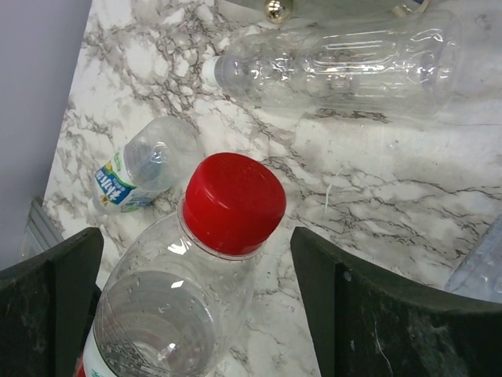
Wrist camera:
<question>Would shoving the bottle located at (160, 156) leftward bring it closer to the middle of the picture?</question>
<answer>No</answer>
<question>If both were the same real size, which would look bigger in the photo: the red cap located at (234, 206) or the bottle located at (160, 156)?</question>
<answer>The red cap</answer>
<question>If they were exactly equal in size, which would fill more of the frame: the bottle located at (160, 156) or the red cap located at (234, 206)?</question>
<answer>The red cap</answer>
